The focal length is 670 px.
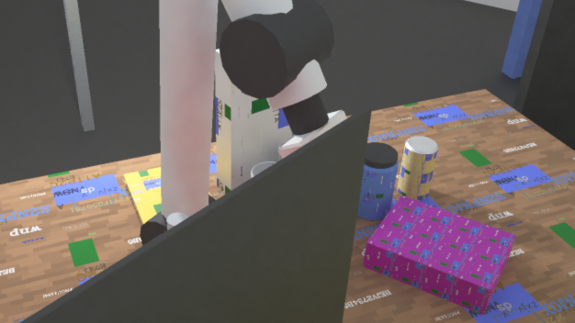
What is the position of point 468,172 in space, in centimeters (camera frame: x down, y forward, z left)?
(2.4, 149.1, -40.1)

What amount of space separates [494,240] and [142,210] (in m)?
0.658

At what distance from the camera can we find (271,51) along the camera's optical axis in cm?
78.6

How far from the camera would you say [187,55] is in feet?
2.937

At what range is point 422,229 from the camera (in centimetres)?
122.0

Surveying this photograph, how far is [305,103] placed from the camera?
840mm

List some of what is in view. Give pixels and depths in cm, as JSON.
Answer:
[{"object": "jar", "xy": [377, 181], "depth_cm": 127.0}, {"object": "can", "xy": [417, 167], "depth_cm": 134.2}, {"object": "box", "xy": [439, 252], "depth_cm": 116.9}]

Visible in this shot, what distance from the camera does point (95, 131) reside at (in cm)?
282.4

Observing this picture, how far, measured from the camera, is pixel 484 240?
120.2 cm

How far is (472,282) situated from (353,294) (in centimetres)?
20.0

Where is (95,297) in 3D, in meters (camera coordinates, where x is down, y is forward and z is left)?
(0.107, 0.523, 0.151)

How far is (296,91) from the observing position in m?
0.823

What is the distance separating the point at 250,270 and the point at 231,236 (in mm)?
71

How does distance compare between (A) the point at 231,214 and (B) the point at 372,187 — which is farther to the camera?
(B) the point at 372,187

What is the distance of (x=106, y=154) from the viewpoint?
2683 millimetres

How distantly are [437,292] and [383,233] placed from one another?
139 mm
